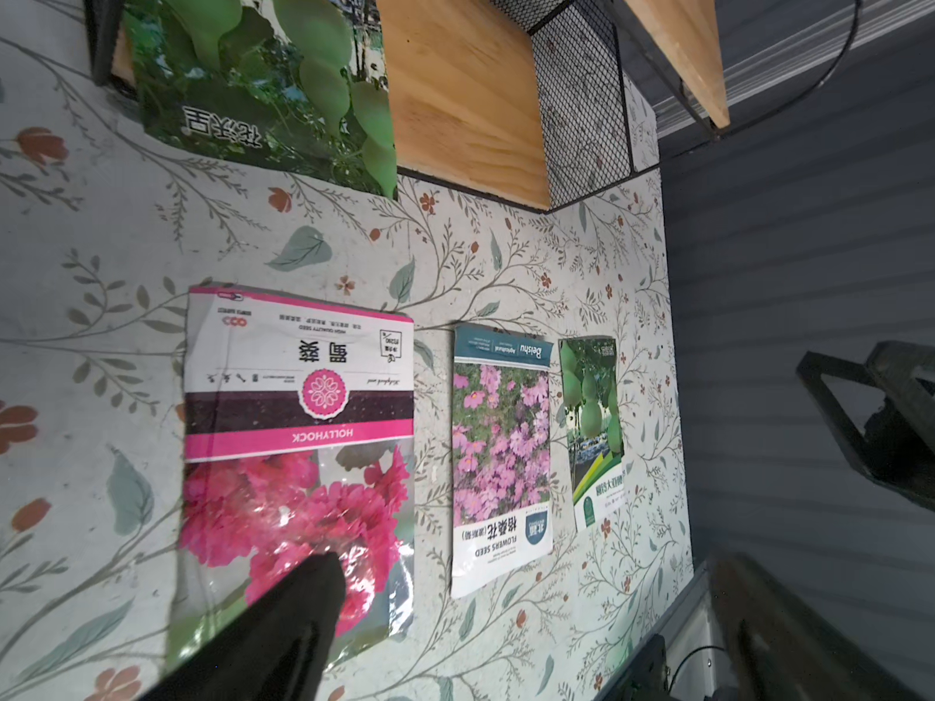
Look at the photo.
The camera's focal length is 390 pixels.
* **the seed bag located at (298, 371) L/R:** Left.
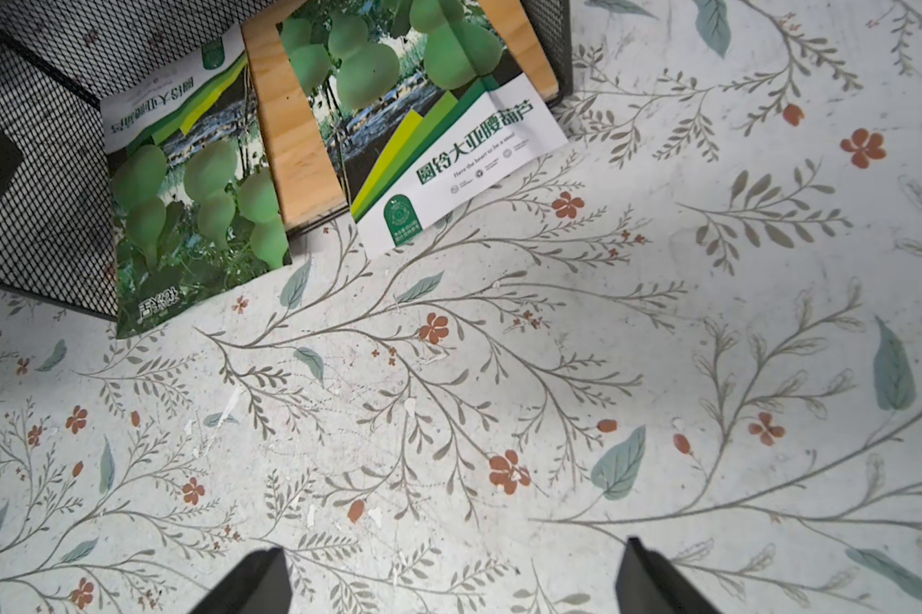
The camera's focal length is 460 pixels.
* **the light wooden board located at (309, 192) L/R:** Left.
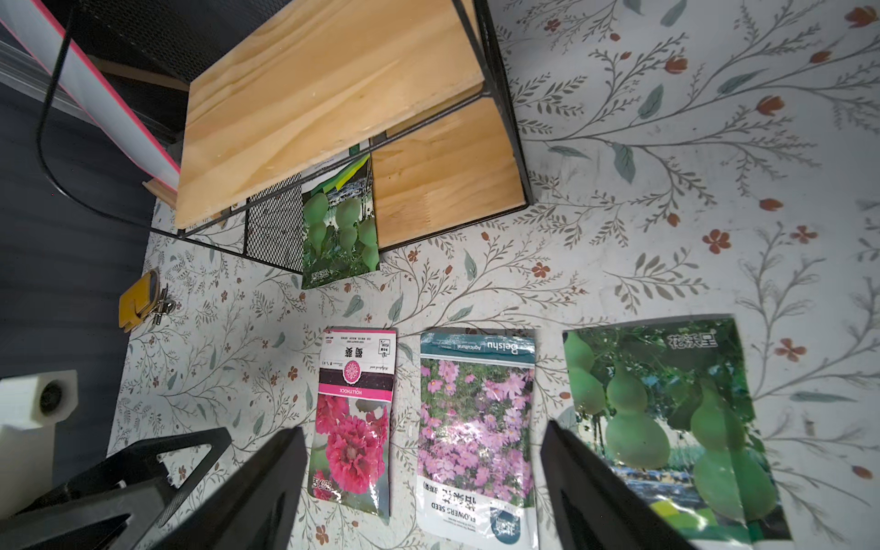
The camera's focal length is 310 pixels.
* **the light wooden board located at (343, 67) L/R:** Left.
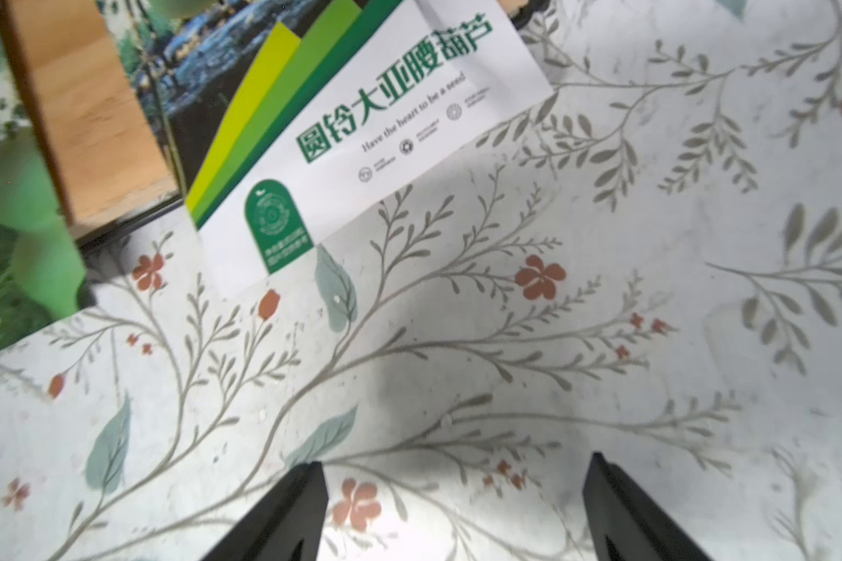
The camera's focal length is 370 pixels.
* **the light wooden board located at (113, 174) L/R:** Left.
